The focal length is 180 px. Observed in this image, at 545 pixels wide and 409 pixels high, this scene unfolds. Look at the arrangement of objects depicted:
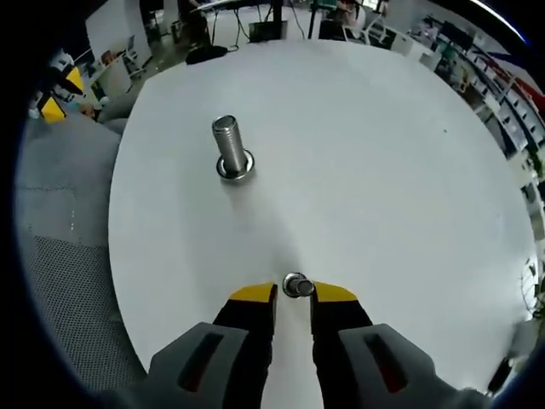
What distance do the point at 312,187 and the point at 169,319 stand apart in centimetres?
18.9

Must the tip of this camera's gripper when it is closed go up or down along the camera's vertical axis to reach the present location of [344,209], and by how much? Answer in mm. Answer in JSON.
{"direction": "up", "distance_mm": 50}

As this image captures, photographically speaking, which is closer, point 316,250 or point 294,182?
point 316,250

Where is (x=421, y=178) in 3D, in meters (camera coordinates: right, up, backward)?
(0.178, 0.033, -0.186)

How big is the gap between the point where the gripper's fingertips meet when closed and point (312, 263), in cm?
2.0

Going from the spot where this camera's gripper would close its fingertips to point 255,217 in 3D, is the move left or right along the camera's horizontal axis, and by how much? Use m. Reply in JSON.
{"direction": "left", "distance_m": 0.039}

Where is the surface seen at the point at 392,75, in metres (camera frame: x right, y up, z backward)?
(0.285, 0.344, -0.325)

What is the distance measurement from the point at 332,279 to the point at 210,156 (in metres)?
0.176

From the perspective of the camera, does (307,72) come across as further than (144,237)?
Yes

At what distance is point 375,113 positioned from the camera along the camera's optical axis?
231mm

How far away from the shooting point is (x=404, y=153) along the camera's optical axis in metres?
0.201

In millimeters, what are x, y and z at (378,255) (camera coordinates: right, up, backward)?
(86, -48, -147)

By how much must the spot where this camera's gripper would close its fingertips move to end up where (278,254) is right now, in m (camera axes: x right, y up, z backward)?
(-0.017, 0.013, -0.018)

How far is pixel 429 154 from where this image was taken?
0.207m

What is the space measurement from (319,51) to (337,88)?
220 mm

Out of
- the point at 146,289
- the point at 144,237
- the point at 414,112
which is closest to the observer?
the point at 146,289

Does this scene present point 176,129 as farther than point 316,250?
Yes

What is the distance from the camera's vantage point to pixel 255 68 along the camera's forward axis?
27.8 centimetres

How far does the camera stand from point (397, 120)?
23.1 centimetres

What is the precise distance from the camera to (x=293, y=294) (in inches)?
4.94

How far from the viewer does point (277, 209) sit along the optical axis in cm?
16.2

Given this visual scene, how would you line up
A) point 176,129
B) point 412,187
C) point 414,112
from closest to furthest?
1. point 412,187
2. point 176,129
3. point 414,112

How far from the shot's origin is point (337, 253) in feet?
0.484

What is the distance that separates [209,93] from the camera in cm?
24.0

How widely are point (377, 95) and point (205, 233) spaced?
348 mm

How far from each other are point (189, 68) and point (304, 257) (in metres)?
0.478

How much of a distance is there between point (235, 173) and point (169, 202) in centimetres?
8.1
